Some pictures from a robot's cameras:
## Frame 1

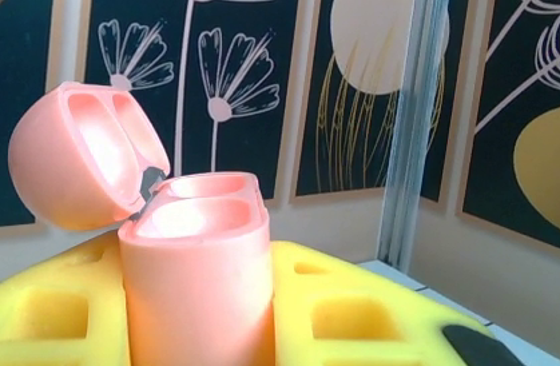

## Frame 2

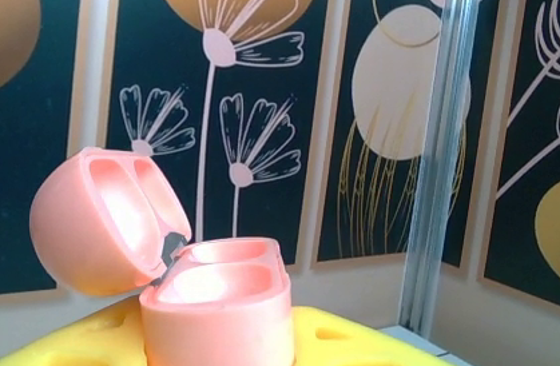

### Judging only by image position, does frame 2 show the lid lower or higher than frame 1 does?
Lower

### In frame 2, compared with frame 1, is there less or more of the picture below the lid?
Less

